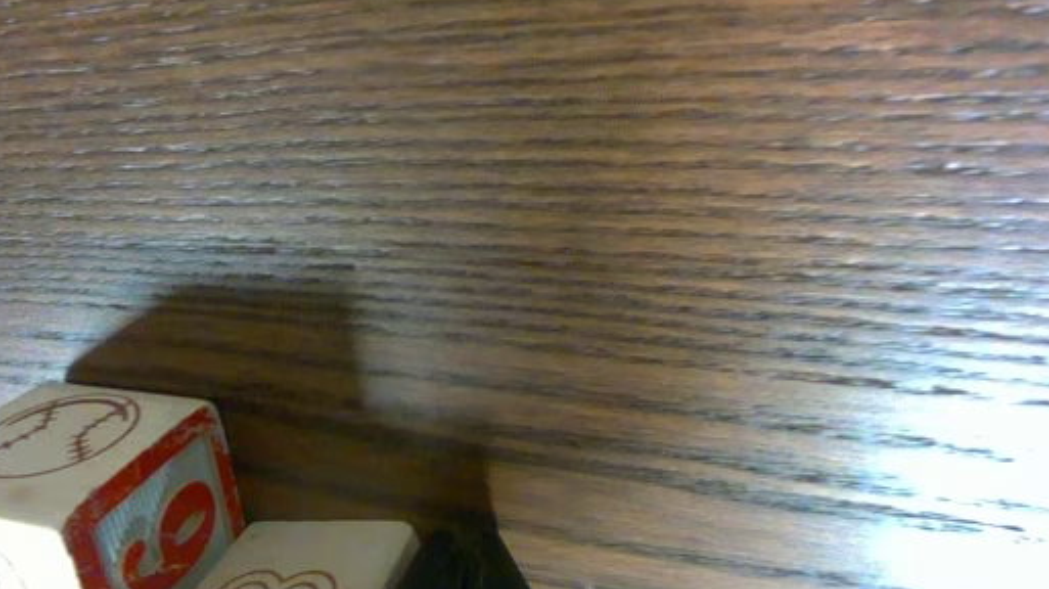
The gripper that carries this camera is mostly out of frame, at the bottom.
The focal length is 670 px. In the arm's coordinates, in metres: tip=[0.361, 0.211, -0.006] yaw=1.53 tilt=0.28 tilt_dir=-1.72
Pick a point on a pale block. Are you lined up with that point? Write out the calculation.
Pale block: pixel (64, 516)
Where the gripper would land: (464, 550)
Error right in the image ≈ -0.038 m
Error up in the image ≈ 0.020 m
Image right, in the arm's axes = (cos(yaw), sin(yaw)) = (cos(1.53), sin(1.53)) = (0.041, 0.999)
Image up, in the arm's axes = (-sin(yaw), cos(yaw)) = (-0.999, 0.041)
Move = error right × image right + error up × image up = -0.038 × (0.041, 0.999) + 0.020 × (-0.999, 0.041) = (-0.022, -0.037) m
Target = tip + move = (0.361, 0.211) + (-0.022, -0.037) = (0.339, 0.174) m
Distance to move = √((-0.022)² + (-0.037)²) = 0.043 m
Lined up (within 0.02 m)? 0.043 ≥ 0.02, so no
